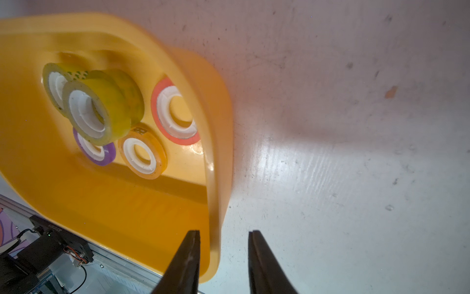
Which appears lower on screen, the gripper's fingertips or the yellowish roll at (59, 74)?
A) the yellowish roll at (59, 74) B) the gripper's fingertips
B
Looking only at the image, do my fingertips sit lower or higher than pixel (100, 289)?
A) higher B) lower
A
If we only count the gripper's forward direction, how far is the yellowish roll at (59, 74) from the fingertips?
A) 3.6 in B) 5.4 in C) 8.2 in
A
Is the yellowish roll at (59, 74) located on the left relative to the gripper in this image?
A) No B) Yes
B
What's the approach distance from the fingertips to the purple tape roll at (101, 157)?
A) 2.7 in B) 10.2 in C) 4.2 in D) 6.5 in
C
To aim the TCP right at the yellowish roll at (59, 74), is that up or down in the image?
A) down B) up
B
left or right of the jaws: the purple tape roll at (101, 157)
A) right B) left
B
